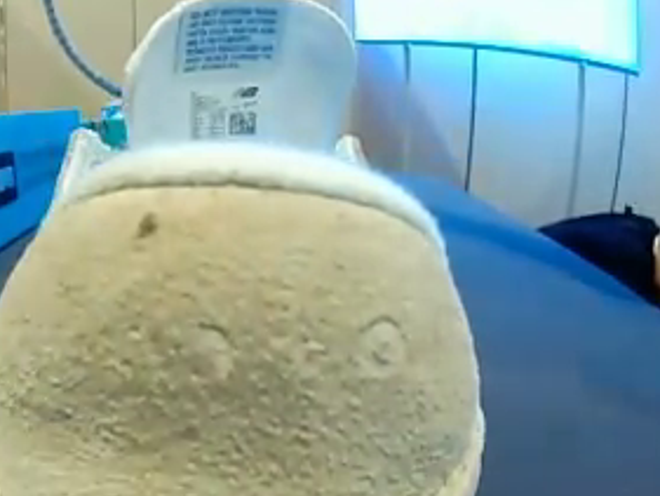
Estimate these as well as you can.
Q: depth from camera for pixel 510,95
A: 79 in
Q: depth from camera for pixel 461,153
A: 84 in
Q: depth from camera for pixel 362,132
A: 86 in
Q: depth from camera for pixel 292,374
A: 2 in
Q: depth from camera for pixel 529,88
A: 78 in
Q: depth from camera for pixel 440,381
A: 2 in
